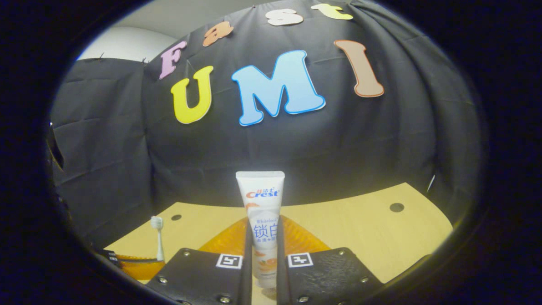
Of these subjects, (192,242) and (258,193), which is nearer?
(258,193)

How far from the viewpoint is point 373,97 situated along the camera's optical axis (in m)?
0.45

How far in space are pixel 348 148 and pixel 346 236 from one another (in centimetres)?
37.3

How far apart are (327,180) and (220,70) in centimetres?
81.6

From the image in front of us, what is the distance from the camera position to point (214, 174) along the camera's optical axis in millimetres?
724

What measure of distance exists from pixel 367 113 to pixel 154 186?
57.89 inches

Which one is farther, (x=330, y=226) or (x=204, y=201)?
(x=204, y=201)

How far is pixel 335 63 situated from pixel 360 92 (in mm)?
180

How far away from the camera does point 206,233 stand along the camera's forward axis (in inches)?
15.63

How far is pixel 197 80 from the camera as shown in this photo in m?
0.68

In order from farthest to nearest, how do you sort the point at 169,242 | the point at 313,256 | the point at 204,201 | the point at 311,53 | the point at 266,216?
1. the point at 204,201
2. the point at 311,53
3. the point at 169,242
4. the point at 266,216
5. the point at 313,256

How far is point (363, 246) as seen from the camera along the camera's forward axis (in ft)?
0.80

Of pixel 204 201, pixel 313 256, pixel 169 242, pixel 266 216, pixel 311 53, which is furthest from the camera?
pixel 204 201

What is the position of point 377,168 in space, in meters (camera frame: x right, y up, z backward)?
(0.462, -0.076, -0.507)

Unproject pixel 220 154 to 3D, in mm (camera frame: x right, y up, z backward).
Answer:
(-248, -9, -694)

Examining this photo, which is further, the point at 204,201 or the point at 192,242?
the point at 204,201

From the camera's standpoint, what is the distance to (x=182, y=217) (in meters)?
0.50

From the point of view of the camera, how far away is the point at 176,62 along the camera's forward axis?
2.367 feet

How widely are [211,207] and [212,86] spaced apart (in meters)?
0.69

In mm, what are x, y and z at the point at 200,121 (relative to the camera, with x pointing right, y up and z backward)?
(-371, 188, -699)

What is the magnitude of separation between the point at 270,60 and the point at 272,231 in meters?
0.72

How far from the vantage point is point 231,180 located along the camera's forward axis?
27.66 inches

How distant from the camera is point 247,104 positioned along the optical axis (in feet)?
2.03
